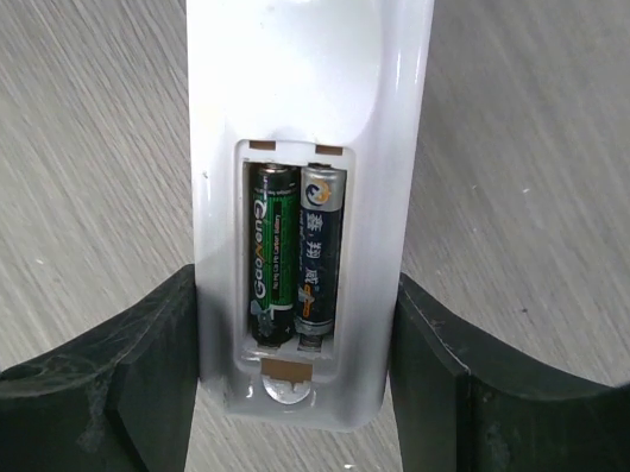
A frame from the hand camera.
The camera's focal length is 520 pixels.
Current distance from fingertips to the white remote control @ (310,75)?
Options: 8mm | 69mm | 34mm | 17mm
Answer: 69mm
